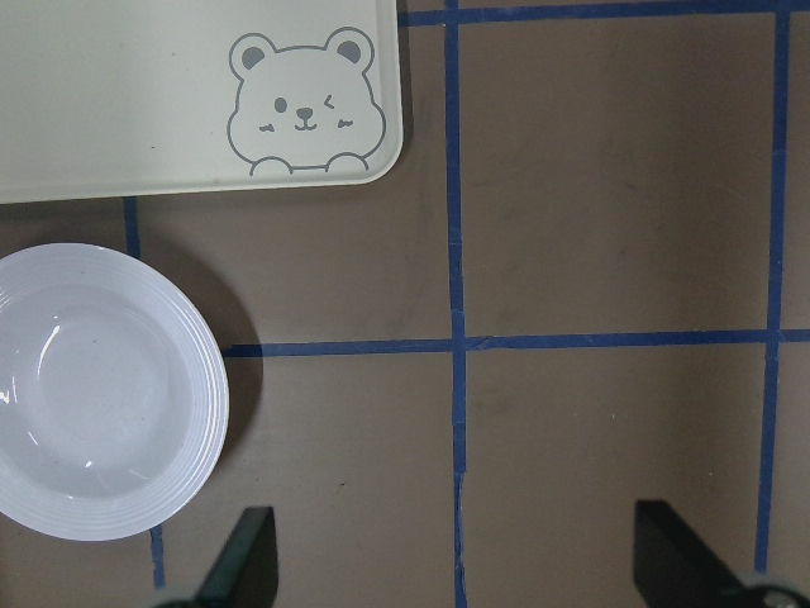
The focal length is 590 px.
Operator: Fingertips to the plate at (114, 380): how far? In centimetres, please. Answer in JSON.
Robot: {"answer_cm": 37.6}
